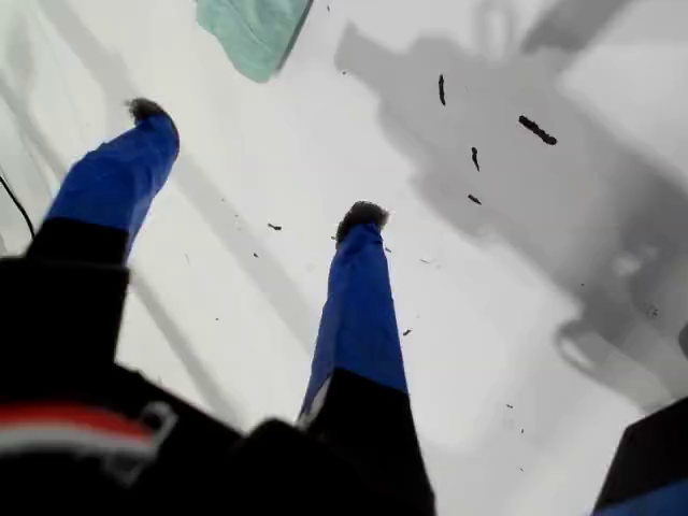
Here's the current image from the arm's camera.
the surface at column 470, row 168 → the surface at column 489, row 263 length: 36 millimetres
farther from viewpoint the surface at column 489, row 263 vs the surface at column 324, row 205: The surface at column 324, row 205
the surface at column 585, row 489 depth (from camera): 205 millimetres
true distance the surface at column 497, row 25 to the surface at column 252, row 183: 143 millimetres
